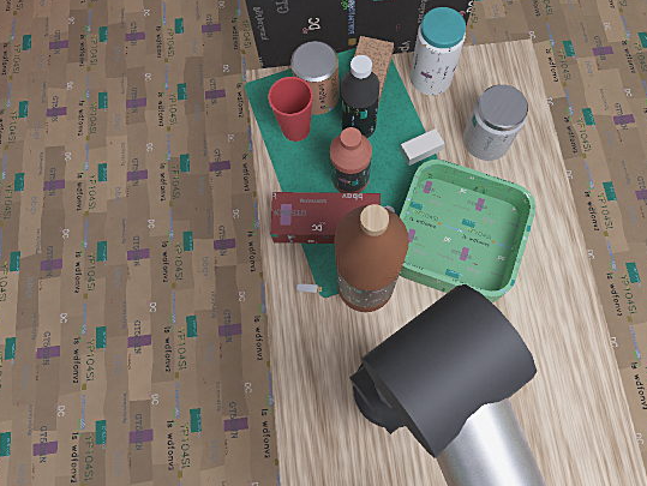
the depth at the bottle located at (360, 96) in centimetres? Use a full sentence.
The bottle located at (360, 96) has a depth from the camera of 85.5 cm.

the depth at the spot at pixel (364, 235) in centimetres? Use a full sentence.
The spot at pixel (364, 235) has a depth from the camera of 63.1 cm.

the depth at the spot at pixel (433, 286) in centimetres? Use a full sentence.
The spot at pixel (433, 286) has a depth from the camera of 88.8 cm.

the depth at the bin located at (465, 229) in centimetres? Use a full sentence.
The bin located at (465, 229) has a depth from the camera of 92.4 cm.

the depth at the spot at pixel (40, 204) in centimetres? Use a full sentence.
The spot at pixel (40, 204) has a depth from the camera of 166.6 cm.

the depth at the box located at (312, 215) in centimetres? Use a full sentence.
The box located at (312, 215) has a depth from the camera of 89.5 cm.

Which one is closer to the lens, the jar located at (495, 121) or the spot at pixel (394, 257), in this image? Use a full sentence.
For the jar located at (495, 121) versus the spot at pixel (394, 257), closer to the camera is the spot at pixel (394, 257).

